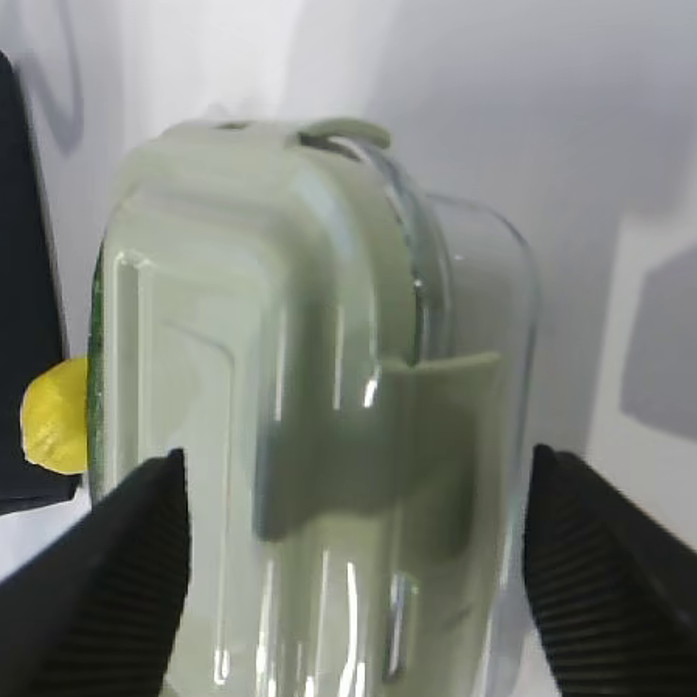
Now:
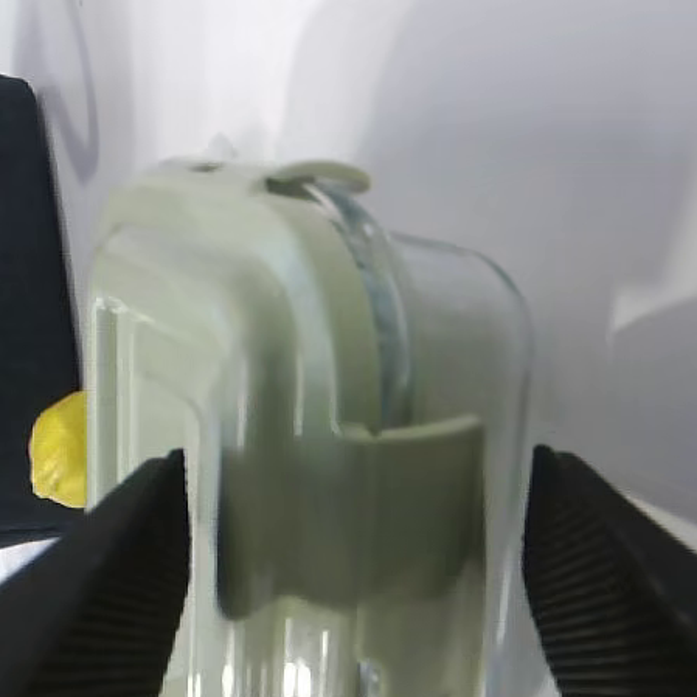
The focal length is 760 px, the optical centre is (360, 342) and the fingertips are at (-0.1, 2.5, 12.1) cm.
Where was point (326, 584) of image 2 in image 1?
[364, 500]
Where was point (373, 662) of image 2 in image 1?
[404, 574]
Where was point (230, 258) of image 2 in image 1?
[266, 209]
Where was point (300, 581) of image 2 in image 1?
[338, 500]
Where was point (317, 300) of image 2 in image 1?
[359, 245]
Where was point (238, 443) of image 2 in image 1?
[277, 382]
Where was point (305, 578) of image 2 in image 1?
[342, 497]
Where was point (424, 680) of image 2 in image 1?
[448, 595]
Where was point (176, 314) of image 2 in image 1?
[207, 265]
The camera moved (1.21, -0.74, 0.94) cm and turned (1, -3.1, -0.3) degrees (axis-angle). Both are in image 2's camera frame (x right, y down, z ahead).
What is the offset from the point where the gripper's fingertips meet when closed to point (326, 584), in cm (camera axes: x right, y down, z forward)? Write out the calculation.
In image 1: (364, 500)
Lens distortion: small
With the camera's turn undone = (364, 500) rotated by (-1, 3.1, 0.3) degrees = (404, 514)
Shift in x = 404 - 326 = 78 px
Pixels from centre = 404 - 360 = 44 px
Depth = (focal length * move right - pixels from centre * move ahead) / shift = (760 * 1.21 - 44 * 0.94) / 78 = (919.6 - 41.36) / 78 = 878.24 / 78 = 11.3 cm
Right of the camera = (x - centre x) * depth / focal length = (326 - 360) * 11.3 / 760 = -0.5 cm
Down from the camera = (y - centre y) * depth / focal length = (584 - 342) * 11.3 / 760 = 3.6 cm
Offset = (right, down, depth) - fingertips = (-0.5, 3.6, 11.3) - (-0.1, 2.5, 12.1) = (-0.4, 1.1, -0.8) cm
Would the fingertips close on that exact spot? yes
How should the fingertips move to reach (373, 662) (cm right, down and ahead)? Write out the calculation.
In image 1: (404, 574)
Lens distortion: small
With the camera's turn undone = (404, 574) rotated by (-1, 3.1, 0.3) degrees = (445, 590)
Shift in x = 445 - 373 = 72 px
Pixels from centre = 445 - 360 = 85 px
Depth = (focal length * move right - pixels from centre * move ahead) / shift = (760 * 1.21 - 85 * 0.94) / 72 = (919.6 - 79.9) / 72 = 839.7 / 72 = 11.7 cm
Right of the camera = (x - centre x) * depth / focal length = (373 - 360) * 11.7 / 760 = 0.2 cm
Down from the camera = (y - centre y) * depth / focal length = (662 - 342) * 11.7 / 760 = 4.9 cm
Offset = (right, down, depth) - fingertips = (0.2, 4.9, 11.7) - (-0.1, 2.5, 12.1) = (0.3, 2.4, -0.4) cm
Would the fingertips close on that exact spot? no
